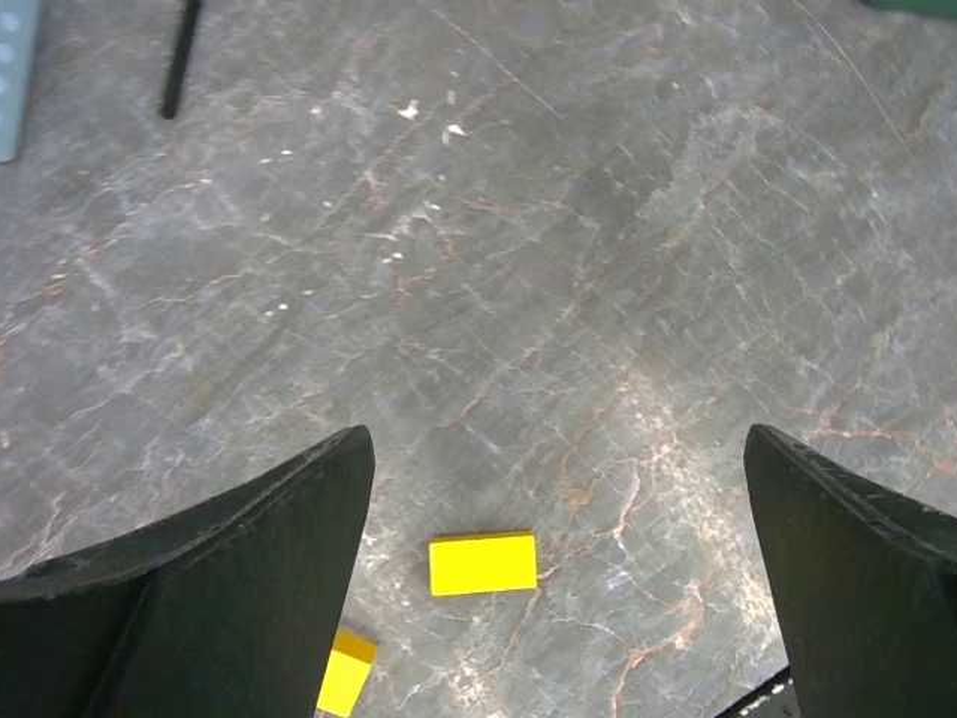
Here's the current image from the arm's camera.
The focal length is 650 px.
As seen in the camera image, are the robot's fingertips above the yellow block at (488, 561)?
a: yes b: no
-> a
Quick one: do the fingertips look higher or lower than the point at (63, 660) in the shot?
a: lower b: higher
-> b
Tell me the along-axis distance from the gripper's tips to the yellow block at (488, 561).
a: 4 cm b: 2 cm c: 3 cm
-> a
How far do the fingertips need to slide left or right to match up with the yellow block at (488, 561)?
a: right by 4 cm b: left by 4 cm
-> b
